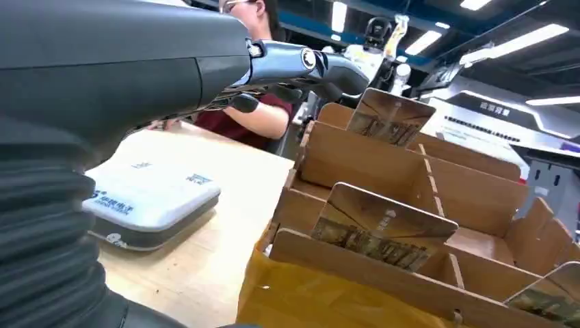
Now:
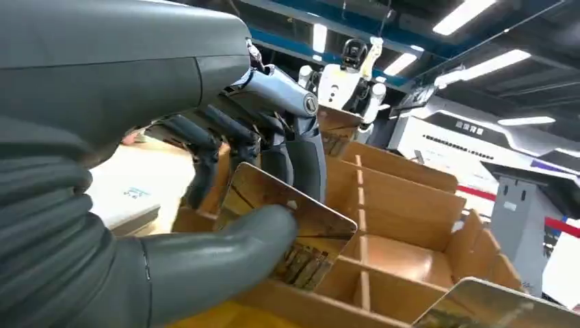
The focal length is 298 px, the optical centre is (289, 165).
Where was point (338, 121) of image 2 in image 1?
[412, 112]
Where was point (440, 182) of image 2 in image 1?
[502, 170]
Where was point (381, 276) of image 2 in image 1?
[467, 258]
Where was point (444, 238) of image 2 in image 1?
[505, 225]
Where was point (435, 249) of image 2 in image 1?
[496, 235]
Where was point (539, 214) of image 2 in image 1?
[573, 199]
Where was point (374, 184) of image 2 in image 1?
[438, 172]
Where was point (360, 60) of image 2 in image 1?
[384, 40]
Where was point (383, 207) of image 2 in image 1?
[446, 194]
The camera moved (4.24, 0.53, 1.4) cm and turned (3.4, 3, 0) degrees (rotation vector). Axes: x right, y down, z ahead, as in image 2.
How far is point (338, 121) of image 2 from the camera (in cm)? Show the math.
In image 1: (412, 112)
Lens distortion: small
Without the rotation = (412, 112) rotated by (-3.4, -3, 0) degrees = (393, 131)
Shift in x = 393 - 338 = 55 px
Pixels from centre = 393 - 289 = 104 px
Depth = (focal length * move right - pixels from centre * move ahead) / shift = (298 * 4.24 - 104 * 1.4) / 55 = (1263.52 - 145.6) / 55 = 1117.92 / 55 = 20.3 cm
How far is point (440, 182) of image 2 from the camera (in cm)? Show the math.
In image 1: (502, 170)
Lens distortion: small
Without the rotation = (502, 170) rotated by (-3.4, -3, 0) degrees = (480, 187)
Shift in x = 480 - 440 = 40 px
Pixels from centre = 480 - 289 = 191 px
Depth = (focal length * move right - pixels from centre * move ahead) / shift = (298 * 4.24 - 191 * 1.4) / 40 = (1263.52 - 267.4) / 40 = 996.12 / 40 = 24.9 cm
